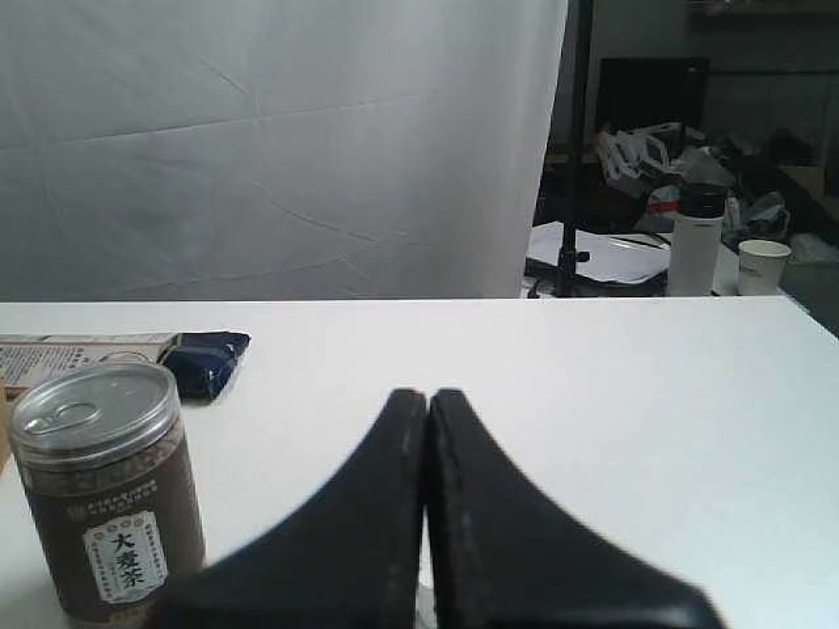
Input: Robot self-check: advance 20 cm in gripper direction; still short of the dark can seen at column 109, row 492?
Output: no
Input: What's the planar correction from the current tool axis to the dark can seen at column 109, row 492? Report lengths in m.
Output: 0.136 to the left, 0.112 down
